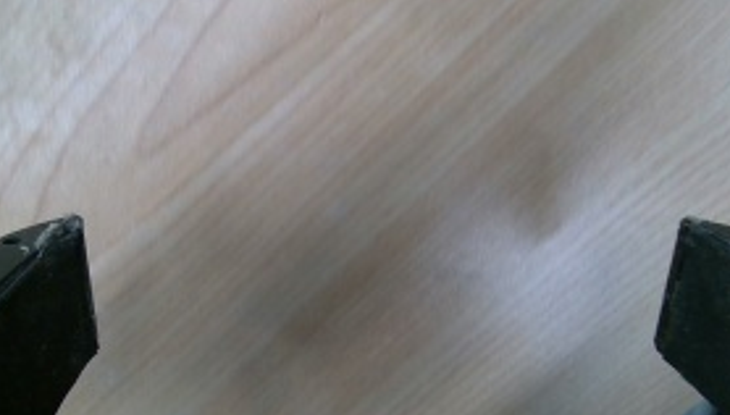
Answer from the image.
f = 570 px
Guess how far the spot at (607, 277) is from the lens. I need it in inches.

Around 4.9 inches.

please estimate depth for the spot at (542, 106)
I need it in inches.

Around 4.5 inches.

If I'm looking through this camera, how far away is the spot at (534, 305) (inches)?

Around 4.9 inches.

